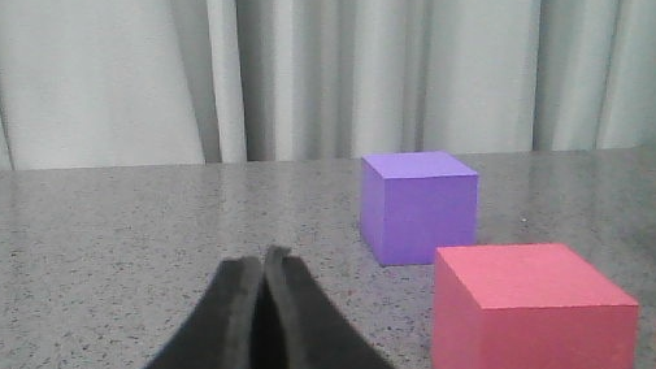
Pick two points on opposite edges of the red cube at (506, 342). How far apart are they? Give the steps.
Real size ≈ 8.4 cm
Edges: (433, 342), (634, 342)
Size in the image = 634 - 433 = 201 px
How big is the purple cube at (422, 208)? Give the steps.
Real size ≈ 8.1 cm
Edges: (360, 208), (476, 208)
Size in the image = 476 - 360 = 116 px
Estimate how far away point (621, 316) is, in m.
0.24
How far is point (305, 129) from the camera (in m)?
0.69
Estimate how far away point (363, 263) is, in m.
0.42
